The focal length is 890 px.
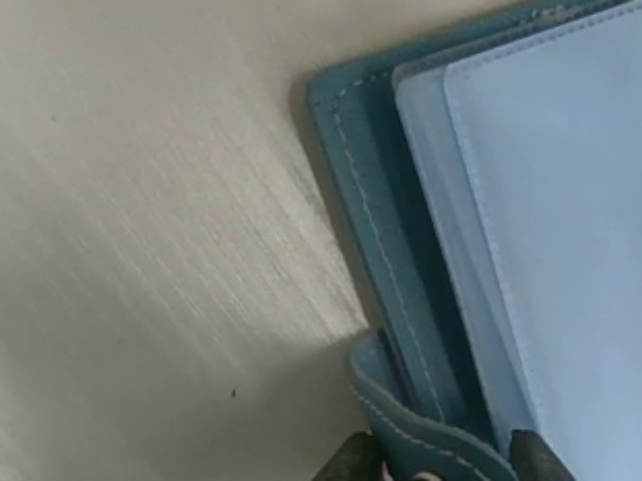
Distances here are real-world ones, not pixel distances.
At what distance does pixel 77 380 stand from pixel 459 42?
0.08 metres

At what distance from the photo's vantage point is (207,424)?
0.467 ft

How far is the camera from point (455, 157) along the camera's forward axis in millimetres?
138

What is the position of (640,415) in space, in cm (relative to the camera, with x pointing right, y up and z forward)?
(5.8, -3.1, 15.3)

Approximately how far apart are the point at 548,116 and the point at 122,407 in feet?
0.26

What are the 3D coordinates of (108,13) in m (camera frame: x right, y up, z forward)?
(-0.029, 0.032, 0.136)

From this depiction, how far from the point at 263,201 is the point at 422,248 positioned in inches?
1.02

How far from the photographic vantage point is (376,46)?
14.6cm

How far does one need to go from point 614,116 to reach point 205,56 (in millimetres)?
66

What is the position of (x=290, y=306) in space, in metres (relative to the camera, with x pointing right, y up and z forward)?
(-0.005, -0.011, 0.145)

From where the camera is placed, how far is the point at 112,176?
137 mm

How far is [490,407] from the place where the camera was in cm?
14.4

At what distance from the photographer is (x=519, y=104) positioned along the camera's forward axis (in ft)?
0.46

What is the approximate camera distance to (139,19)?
13.7 centimetres

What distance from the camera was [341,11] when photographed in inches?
5.67

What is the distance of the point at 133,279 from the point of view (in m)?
0.14
